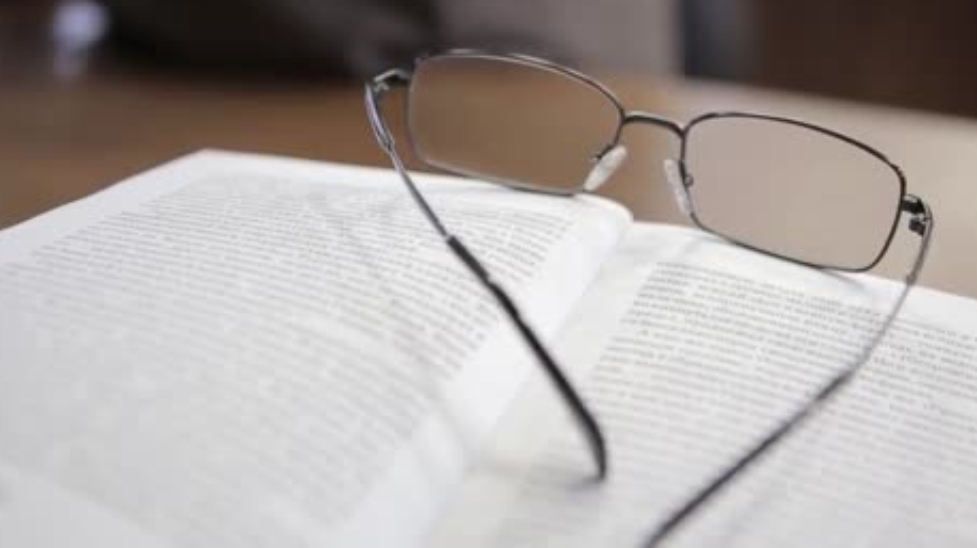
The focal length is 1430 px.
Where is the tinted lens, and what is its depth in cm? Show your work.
Position in the image: (508, 120)
Edge pixels: (408, 101), (613, 139)
Apparent span = √((613 − 408)² + (139 − 101)²) = 208 px
True span ≈ 5.4 cm
Depth = focal length × true span ÷ apparent span = 1430 × 5.4 ÷ 208 = 37.1 cm
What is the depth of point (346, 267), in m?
0.25
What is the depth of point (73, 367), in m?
0.22
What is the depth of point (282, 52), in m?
0.40
